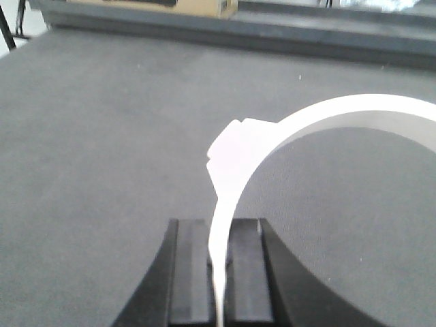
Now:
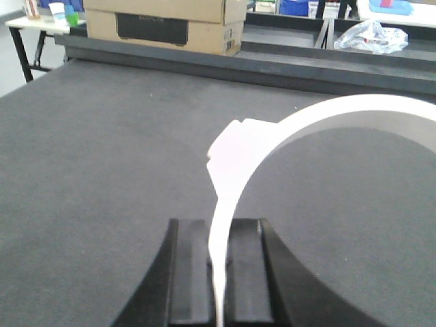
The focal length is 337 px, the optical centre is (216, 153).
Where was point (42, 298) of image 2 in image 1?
[17, 317]
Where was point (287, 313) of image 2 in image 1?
on the gripper
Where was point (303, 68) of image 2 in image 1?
[308, 31]
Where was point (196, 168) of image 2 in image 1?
[190, 153]
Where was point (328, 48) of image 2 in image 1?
[334, 5]
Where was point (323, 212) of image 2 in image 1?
[334, 202]
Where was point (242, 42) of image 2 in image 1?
[239, 2]
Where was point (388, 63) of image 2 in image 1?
[401, 21]
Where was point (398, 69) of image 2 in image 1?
[413, 29]
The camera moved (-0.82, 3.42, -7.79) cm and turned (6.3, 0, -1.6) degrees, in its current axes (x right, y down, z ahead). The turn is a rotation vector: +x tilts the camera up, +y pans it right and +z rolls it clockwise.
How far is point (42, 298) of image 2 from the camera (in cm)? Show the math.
Same point in image 1: (17, 317)
Lens distortion: small
Without the rotation = (17, 317) rotated by (-6.3, 0, 1.6) degrees = (-1, 359)
Shift in y = 359 - 298 = 61 px
Pixels from centre = 359 - 153 = 206 px
Depth = (focal length * move down - pixels from centre * move ahead) / shift = (337 * 3.42 - 206 * (-7.79)) / 61 = (1152.54 - (-1604.74)) / 61 = 2757.28 / 61 = 45.2 cm
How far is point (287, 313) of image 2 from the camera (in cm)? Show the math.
Same point in image 1: it moves with the camera, so can't triangulate
Estimated depth: about 7.3 cm
